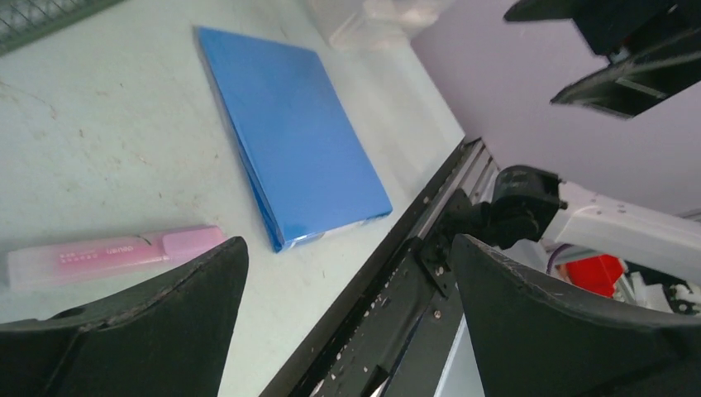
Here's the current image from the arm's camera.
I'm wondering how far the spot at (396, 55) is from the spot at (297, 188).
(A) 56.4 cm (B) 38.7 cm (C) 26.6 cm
B
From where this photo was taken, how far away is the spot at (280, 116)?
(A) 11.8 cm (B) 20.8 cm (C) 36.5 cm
C
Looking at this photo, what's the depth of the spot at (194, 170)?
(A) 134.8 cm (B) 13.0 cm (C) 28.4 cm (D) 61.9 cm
C
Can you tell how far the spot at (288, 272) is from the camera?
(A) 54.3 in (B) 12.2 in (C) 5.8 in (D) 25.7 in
B
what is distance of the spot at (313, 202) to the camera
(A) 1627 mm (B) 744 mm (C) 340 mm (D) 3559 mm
C
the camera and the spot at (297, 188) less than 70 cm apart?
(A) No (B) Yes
B
